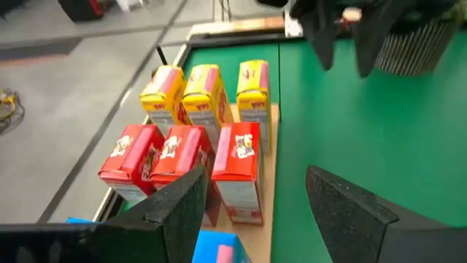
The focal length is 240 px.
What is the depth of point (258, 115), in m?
0.309
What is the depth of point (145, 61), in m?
2.541
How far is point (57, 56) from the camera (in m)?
2.994
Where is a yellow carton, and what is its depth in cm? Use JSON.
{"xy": [253, 99], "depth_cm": 29.0}
